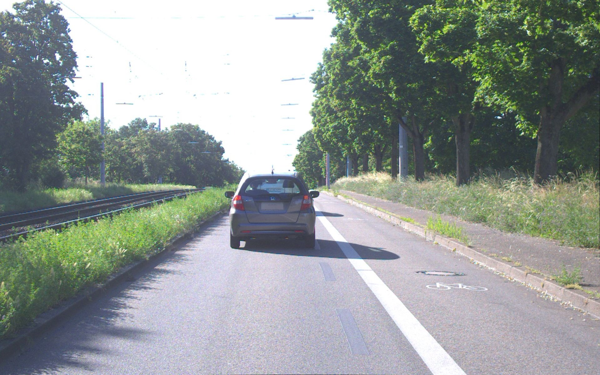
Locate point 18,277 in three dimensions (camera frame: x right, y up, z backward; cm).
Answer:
(-247, -83, -947)

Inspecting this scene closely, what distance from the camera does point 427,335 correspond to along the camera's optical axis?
989 cm

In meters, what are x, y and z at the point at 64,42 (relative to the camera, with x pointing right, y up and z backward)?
(-16.39, 9.79, -75.02)

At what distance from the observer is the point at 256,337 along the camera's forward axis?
31.8 ft

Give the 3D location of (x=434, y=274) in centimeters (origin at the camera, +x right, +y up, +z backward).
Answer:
(201, -134, -1578)

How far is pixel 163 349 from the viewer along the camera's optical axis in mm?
8854

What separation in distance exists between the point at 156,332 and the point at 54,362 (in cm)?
162

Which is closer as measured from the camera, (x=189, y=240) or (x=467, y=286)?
(x=467, y=286)

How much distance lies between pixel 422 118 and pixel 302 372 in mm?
43971

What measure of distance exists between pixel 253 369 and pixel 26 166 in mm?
68263

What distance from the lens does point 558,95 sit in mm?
27383

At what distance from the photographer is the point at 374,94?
49169 millimetres

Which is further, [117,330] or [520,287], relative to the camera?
[520,287]

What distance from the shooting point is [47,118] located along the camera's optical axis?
7519 cm

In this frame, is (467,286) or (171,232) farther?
(171,232)

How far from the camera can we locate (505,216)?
86.5 feet

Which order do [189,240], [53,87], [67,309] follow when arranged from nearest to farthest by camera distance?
[67,309]
[189,240]
[53,87]

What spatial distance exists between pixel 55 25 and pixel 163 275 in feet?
198

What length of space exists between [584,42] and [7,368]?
19.1 meters

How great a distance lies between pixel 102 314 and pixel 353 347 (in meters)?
3.19

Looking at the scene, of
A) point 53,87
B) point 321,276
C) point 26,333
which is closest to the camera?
point 26,333

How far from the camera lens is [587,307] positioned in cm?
1219

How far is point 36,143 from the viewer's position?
73216mm
